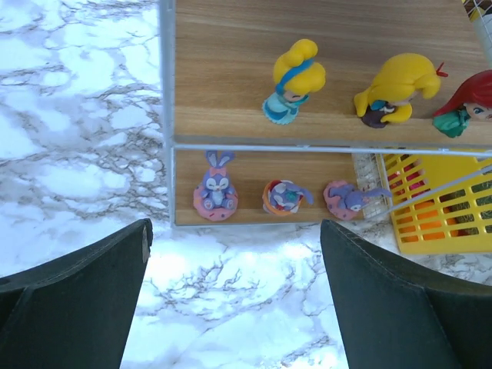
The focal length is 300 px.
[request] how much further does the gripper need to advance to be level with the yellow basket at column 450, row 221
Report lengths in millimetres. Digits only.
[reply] 127
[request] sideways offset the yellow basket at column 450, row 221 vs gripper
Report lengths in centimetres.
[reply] 26.0 right
